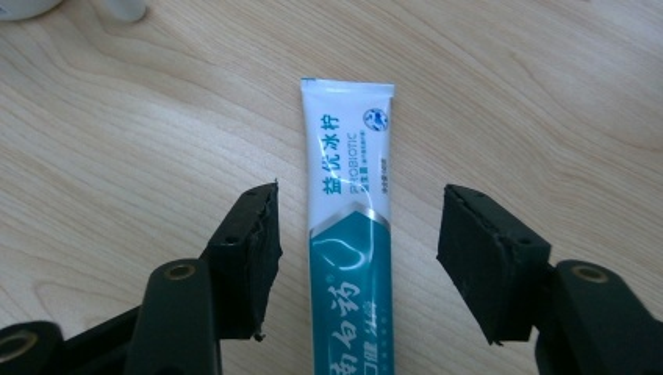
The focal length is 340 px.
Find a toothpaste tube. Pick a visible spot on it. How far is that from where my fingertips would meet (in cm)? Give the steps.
Where the fingertips would meet: pixel (357, 207), depth ≈ 11.2 cm
Toothpaste tube: pixel (346, 105), depth ≈ 16.2 cm
Forward = object depth - fingertip depth = 16.2 - 11.2 = 5.0 cm
Right of the fingertips ≈ -0.2 cm
Down from the fingertips ≈ -4.5 cm
Straight-line distance = √(forward² + right² + down²) = √(5.0² + (-0.2)² + (-4.5)²) = 6.7 cm
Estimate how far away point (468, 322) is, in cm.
15.8
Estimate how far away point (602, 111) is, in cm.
18.4
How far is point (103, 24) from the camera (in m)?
0.176
